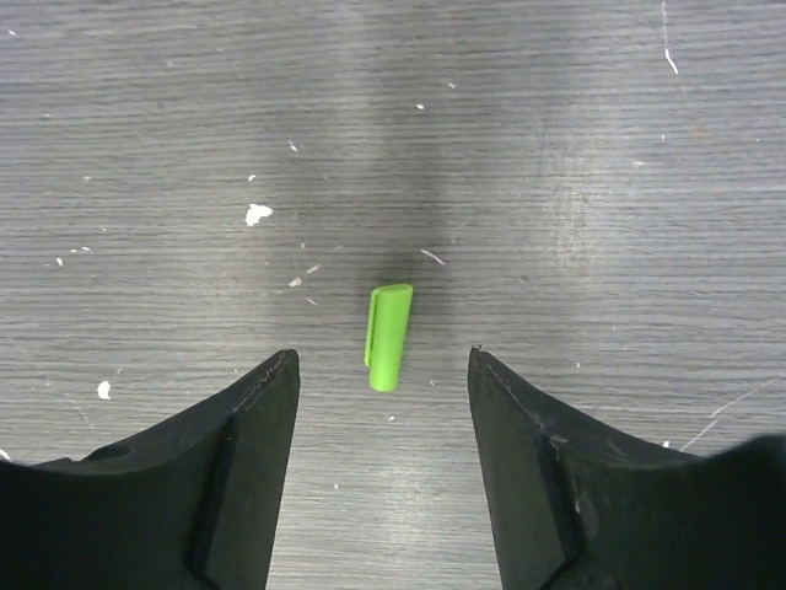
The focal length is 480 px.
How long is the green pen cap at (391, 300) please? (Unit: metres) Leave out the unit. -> 0.040
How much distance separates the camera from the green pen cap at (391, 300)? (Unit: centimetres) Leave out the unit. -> 17.1
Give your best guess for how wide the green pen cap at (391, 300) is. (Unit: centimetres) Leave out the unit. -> 1.4
